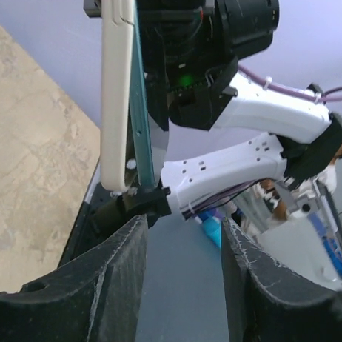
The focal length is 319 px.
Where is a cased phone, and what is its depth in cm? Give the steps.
Position in the image: (117, 86)
Endpoints: (102, 90), (129, 90)
Span in pixels = 129 - 102 = 27 px
Physical span ~ 1.1 cm
Depth = focal length * physical span / span in pixels = 319 * 1.1 / 27 = 13.0 cm
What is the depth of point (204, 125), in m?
0.348
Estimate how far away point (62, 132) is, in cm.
60.6
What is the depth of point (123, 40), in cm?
12.2
